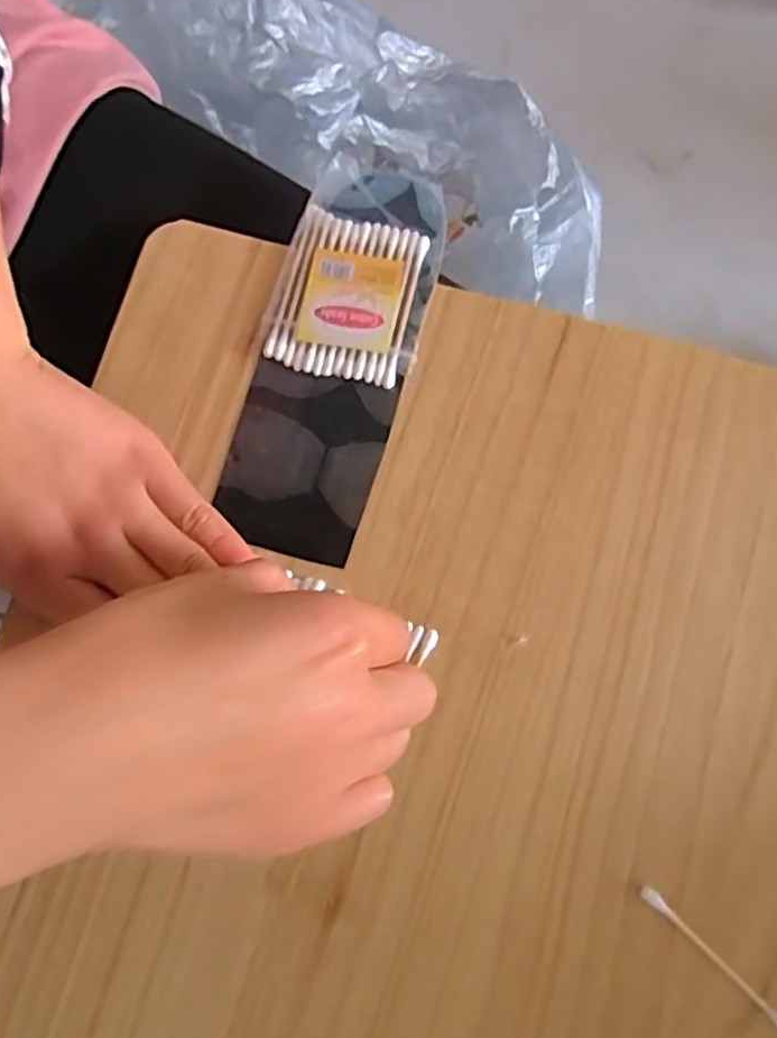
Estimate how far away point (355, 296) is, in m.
0.28
